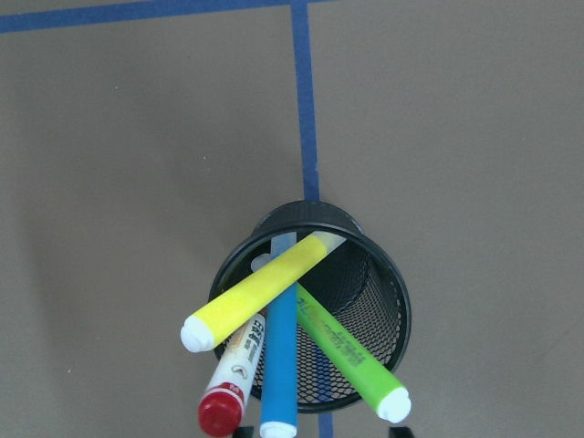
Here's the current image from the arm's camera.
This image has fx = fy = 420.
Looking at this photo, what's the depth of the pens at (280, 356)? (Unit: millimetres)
188 millimetres
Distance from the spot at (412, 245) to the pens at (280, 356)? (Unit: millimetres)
128 millimetres
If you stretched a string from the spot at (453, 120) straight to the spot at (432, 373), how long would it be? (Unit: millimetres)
169 millimetres
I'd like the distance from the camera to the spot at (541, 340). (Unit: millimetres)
283 millimetres
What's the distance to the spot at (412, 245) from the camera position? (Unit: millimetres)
274 millimetres
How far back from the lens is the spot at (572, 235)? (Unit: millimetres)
270 millimetres
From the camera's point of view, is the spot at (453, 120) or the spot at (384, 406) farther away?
the spot at (453, 120)
